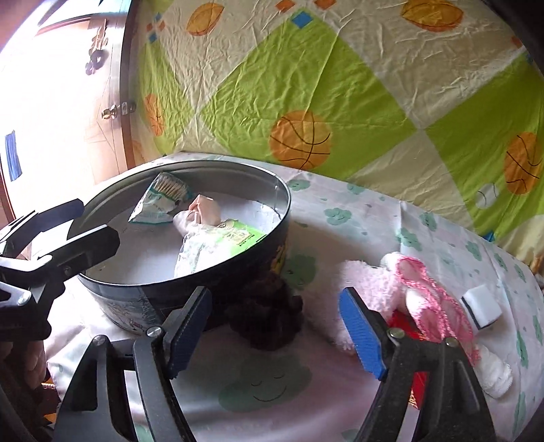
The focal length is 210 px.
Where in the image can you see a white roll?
[493, 371]

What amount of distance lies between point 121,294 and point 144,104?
804mm

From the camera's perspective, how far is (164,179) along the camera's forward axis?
0.282 m

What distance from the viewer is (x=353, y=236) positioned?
279 millimetres

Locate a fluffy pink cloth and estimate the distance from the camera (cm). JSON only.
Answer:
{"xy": [360, 282], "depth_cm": 15.0}

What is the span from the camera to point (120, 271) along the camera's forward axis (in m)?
0.188

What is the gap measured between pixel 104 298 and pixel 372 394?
0.692 ft

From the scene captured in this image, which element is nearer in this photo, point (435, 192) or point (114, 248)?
point (114, 248)

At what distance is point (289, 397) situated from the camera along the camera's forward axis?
0.369ft

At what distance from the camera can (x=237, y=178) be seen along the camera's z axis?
12.57 inches

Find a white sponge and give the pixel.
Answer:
[481,306]

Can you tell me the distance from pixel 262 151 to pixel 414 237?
391mm

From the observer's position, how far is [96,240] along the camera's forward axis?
0.082 meters

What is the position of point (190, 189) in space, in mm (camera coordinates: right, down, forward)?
(-134, -72, 309)

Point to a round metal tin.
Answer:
(286, 204)

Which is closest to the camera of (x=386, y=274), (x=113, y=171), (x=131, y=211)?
(x=386, y=274)

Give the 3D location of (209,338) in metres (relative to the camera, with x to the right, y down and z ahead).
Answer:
(-0.053, 0.085, 0.149)

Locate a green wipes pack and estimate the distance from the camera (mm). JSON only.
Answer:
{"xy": [238, 235], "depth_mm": 207}

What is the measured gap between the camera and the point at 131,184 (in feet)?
0.863

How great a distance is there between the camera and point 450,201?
0.335m

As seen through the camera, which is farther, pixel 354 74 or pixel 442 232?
pixel 442 232

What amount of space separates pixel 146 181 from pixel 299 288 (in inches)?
11.04
